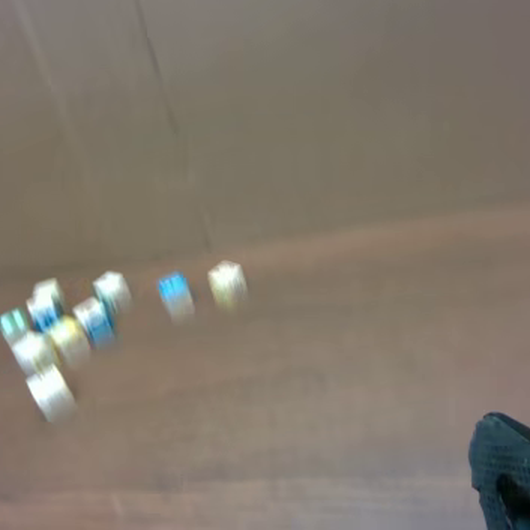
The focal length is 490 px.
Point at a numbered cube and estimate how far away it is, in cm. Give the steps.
Location: (90, 313)
Opposite edges: (85, 300), (106, 343)
Size in the image = sqrt((106 - 85)**2 + (343 - 300)**2) = 48 px
True size ~ 5.6 cm
Depth = focal length * true size / size in the image = 490 * 5.6 / 48 = 57.2 cm
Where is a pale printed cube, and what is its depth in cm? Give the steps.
Location: (48, 386)
Opposite edges: (39, 373), (63, 414)
Size in the image = sqrt((63 - 39)**2 + (414 - 373)**2) = 48 px
True size ~ 4.7 cm
Depth = focal length * true size / size in the image = 490 * 4.7 / 48 = 48.0 cm
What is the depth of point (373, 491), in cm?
32.6
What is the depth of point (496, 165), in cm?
58.5
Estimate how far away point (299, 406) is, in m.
0.406
